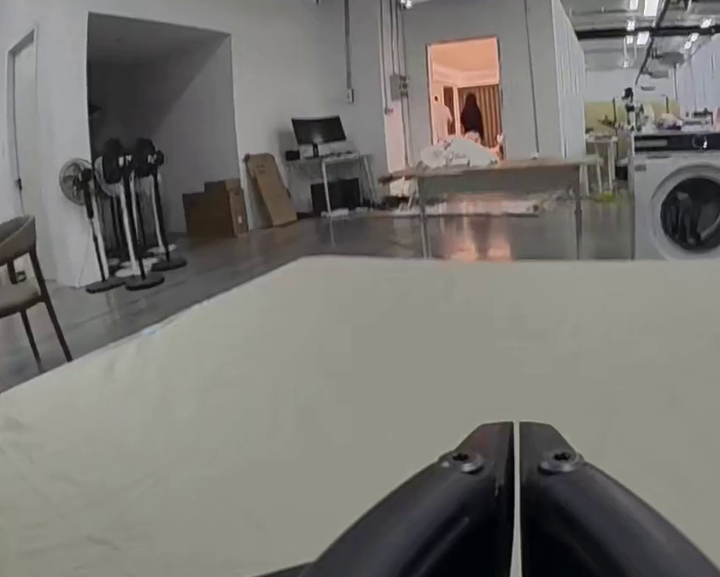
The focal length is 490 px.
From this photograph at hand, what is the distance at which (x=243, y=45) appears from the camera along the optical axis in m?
5.455

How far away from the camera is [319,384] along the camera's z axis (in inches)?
24.61

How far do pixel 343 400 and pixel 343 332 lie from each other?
0.224 m

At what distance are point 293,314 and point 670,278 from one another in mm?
707

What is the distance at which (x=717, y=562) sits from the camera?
0.769 feet

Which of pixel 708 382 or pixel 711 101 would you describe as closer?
pixel 708 382

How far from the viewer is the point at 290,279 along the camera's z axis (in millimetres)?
1128

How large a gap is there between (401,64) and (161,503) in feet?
24.553

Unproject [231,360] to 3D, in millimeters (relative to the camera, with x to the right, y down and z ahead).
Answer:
(-196, 109, 726)

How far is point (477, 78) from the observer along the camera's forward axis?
6947mm

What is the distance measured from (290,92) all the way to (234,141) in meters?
1.248

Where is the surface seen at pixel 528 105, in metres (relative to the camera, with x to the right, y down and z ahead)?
(2.329, -2.625, 6.266)

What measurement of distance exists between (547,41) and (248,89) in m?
4.146

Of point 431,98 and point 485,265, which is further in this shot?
point 431,98

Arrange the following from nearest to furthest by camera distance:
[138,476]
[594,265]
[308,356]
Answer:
[138,476], [308,356], [594,265]

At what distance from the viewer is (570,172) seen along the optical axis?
1.886 metres

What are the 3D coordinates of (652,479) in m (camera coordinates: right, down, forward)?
(0.227, 0.170, 0.332)

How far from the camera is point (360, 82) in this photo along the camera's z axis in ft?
21.890

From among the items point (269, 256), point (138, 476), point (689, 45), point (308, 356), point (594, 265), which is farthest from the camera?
point (689, 45)

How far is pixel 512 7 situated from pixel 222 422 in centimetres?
716.4

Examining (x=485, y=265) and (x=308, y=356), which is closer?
(x=308, y=356)

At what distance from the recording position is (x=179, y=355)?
30.03 inches

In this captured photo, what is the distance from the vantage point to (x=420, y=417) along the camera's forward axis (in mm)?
514
